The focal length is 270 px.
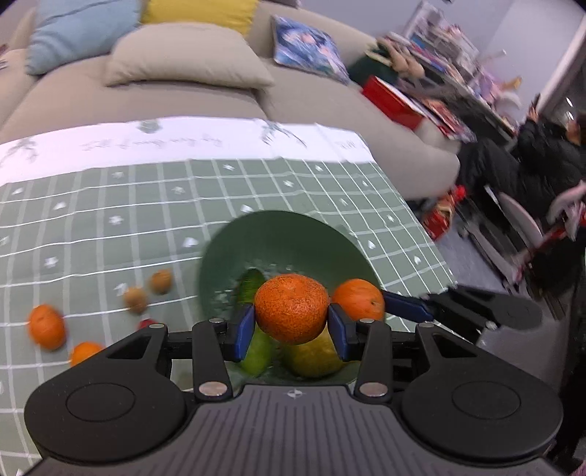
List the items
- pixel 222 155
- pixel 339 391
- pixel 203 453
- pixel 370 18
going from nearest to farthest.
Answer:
pixel 203 453, pixel 339 391, pixel 222 155, pixel 370 18

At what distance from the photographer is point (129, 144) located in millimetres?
394

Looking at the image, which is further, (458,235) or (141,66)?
(458,235)

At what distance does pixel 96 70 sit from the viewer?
1.621 feet

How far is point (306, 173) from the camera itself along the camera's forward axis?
0.51 metres

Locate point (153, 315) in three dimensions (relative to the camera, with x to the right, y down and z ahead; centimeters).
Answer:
(-15.1, 7.5, 25.8)

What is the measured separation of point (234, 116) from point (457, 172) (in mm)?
1116

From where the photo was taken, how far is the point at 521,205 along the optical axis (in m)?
1.14

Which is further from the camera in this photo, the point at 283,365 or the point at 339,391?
the point at 283,365

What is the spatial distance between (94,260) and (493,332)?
38.3 centimetres

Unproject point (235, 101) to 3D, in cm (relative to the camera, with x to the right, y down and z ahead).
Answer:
(-14.9, -36.0, 60.8)

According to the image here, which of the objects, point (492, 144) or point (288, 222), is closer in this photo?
point (288, 222)

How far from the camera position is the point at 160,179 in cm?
37.1

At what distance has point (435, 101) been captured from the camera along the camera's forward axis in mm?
1095

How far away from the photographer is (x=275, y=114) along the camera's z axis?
0.65 metres

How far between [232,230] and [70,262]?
0.21 meters

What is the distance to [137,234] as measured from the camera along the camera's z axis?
0.993 feet

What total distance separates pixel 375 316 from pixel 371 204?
0.38 meters

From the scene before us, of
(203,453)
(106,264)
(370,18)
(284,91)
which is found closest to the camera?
(203,453)

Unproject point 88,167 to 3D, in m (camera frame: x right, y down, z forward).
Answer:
(-0.331, -0.124, 0.331)

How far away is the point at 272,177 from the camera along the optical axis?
464 mm

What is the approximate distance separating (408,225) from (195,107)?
0.53m

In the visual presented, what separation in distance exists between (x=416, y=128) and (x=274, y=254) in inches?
41.15
